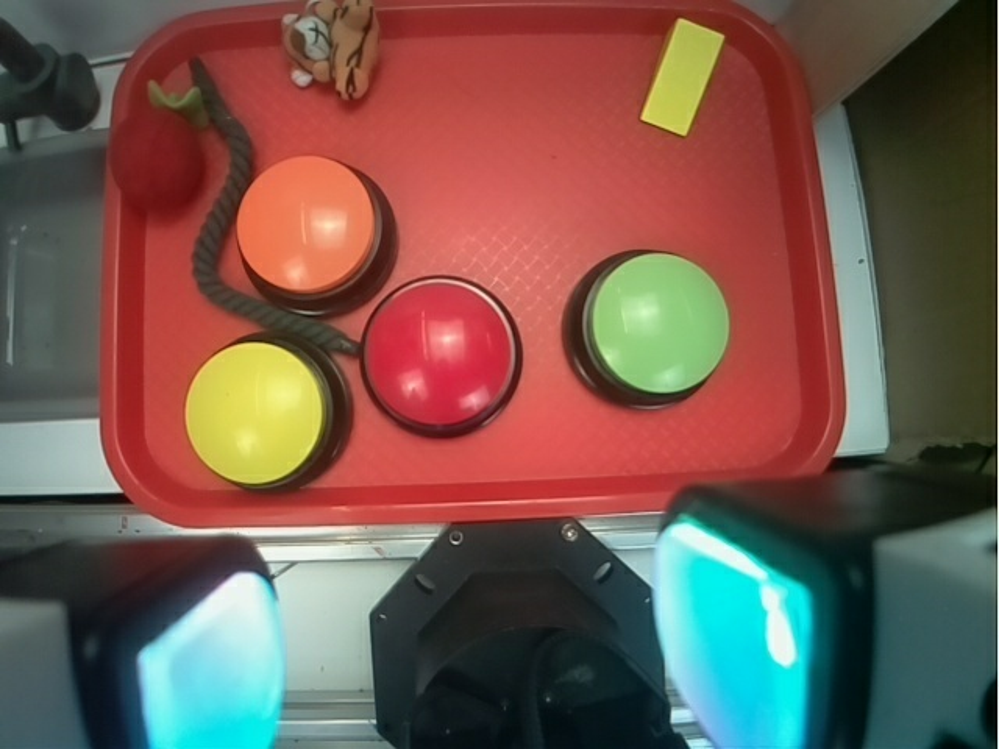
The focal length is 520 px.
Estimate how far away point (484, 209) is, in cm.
28.6
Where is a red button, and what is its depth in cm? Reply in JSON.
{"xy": [440, 351], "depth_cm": 24.9}
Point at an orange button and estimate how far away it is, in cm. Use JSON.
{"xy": [309, 230], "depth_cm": 24.9}
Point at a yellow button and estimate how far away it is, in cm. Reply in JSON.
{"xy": [258, 412], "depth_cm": 23.5}
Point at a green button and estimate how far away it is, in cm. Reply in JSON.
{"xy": [653, 326], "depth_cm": 25.9}
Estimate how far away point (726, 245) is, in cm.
28.9
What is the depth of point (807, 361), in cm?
28.0
